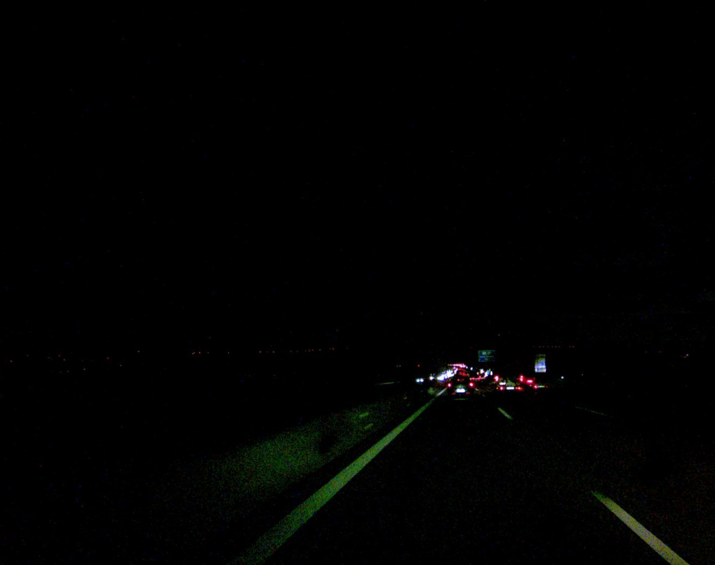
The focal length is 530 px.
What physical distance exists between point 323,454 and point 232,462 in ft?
11.0

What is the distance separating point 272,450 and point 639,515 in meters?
4.83

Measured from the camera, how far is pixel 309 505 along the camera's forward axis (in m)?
6.10

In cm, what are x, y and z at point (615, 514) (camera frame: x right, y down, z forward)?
(277, 246, 508)

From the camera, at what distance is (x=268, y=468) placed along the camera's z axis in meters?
7.05

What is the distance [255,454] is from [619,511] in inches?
173

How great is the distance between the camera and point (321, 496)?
6564 mm

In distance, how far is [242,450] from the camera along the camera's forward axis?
6.49 metres

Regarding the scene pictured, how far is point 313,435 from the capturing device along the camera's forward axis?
30.6 ft

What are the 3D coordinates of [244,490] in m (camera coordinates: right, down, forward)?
(-1.31, 2.38, 6.14)

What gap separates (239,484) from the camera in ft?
20.5

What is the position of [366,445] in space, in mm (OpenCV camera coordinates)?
(150, 3535, 11389)

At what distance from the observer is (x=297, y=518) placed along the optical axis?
18.3ft

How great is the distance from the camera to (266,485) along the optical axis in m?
6.65

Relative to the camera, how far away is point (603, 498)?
18.4 feet

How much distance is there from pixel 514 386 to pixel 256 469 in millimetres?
31652
